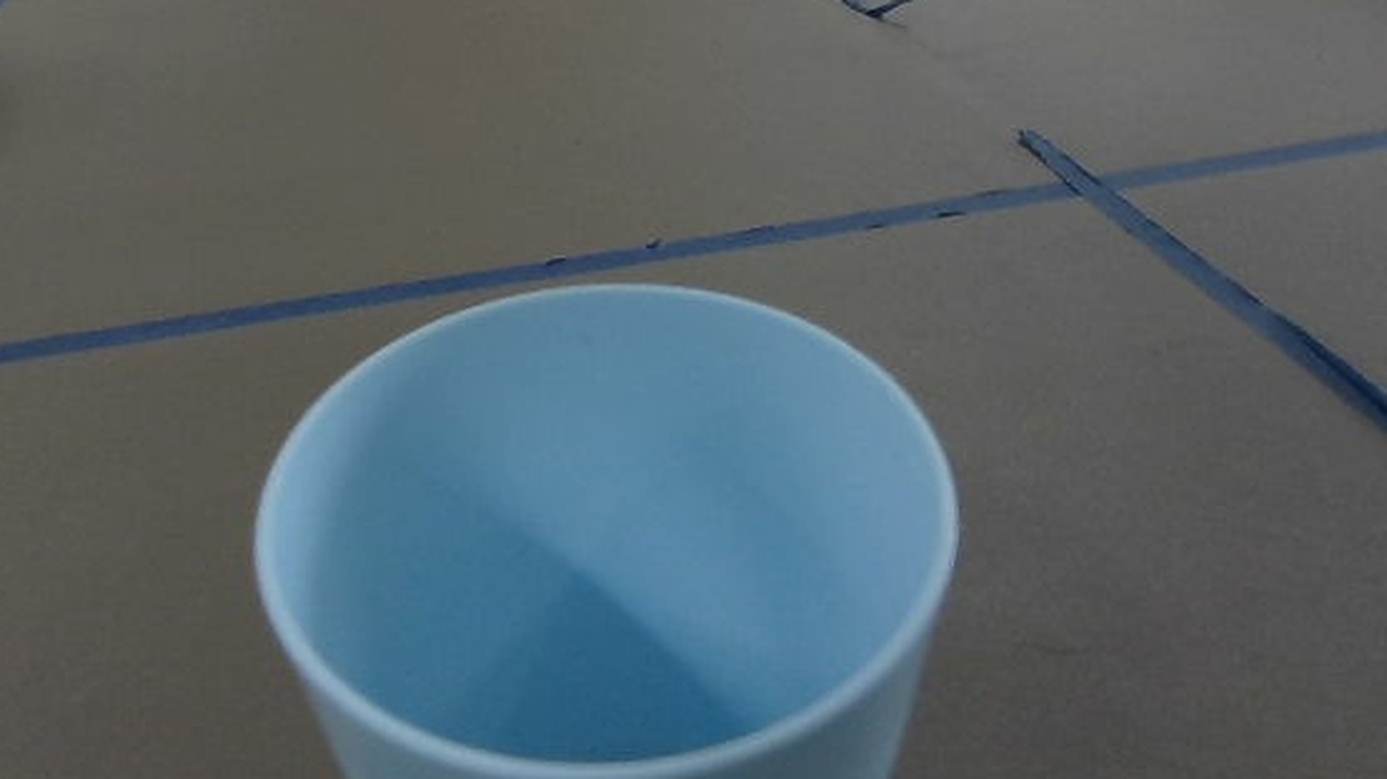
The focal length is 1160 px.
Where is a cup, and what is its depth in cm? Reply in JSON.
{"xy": [604, 547], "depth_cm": 16.7}
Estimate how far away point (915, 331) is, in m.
0.29
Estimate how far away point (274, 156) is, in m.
0.41
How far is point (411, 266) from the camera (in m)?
0.34
